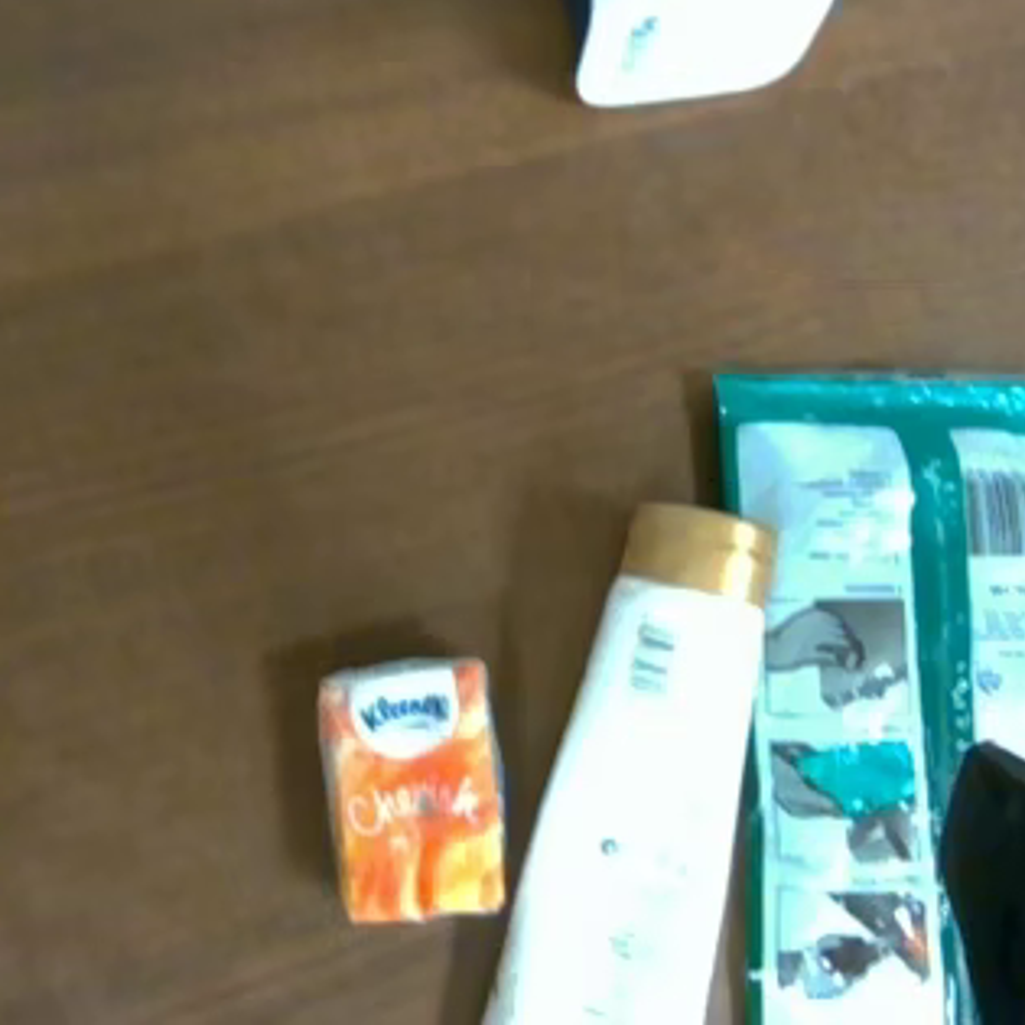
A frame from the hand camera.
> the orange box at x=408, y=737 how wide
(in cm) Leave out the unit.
5.4
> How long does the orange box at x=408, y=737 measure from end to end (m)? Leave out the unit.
0.078
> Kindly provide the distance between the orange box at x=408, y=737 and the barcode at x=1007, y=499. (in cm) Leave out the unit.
23.0
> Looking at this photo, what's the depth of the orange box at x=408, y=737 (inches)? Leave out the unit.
13.2
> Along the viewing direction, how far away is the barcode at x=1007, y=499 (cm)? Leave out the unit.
37.7
